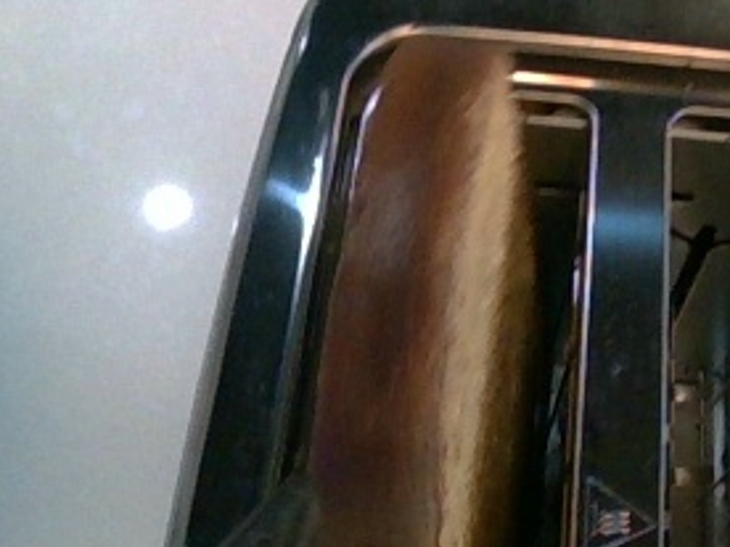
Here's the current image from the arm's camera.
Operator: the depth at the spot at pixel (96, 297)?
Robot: Roughly 16.7 inches.
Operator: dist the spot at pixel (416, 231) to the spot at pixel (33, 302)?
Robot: Roughly 11.9 inches.
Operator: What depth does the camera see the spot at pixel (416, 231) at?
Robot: Roughly 6.2 inches.
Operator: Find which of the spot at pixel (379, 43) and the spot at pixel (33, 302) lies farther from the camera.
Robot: The spot at pixel (33, 302).
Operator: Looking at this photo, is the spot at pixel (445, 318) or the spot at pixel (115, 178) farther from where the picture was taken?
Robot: The spot at pixel (115, 178).
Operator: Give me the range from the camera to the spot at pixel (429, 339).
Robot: Roughly 6.0 inches.
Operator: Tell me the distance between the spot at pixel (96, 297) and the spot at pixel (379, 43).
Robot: Roughly 9.1 inches.
